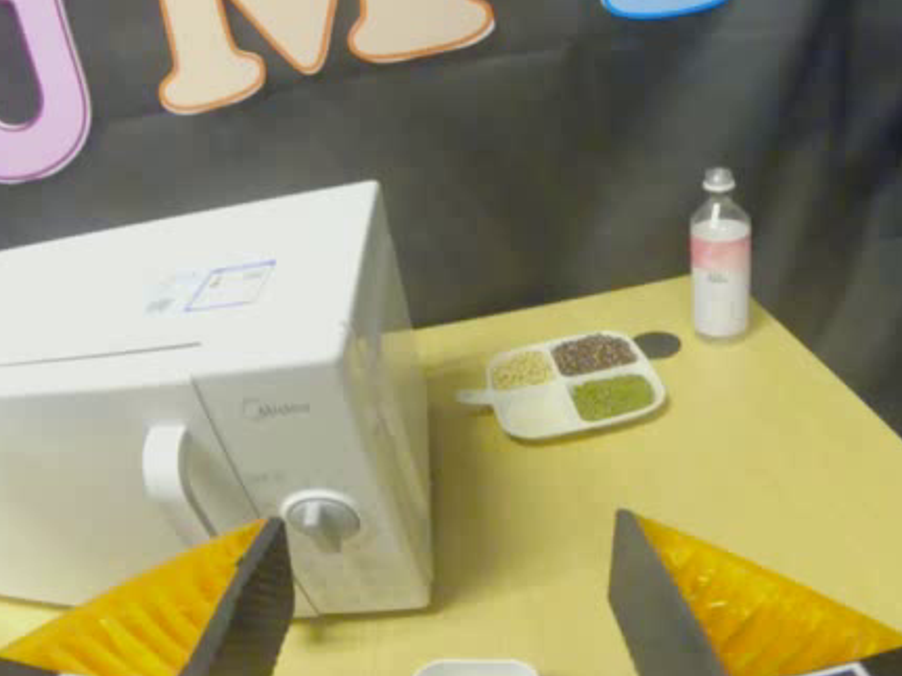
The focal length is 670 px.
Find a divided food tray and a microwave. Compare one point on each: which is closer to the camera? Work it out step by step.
Divided food tray: pixel (578, 384), depth ≈ 60.8 cm
Microwave: pixel (141, 388), depth ≈ 30.5 cm
Compare the depths: 30.5 < 60.8
Closer: microwave
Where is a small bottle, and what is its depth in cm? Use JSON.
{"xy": [718, 231], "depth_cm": 60.0}
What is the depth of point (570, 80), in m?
0.694
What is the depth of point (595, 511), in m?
0.461
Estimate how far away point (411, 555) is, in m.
0.364
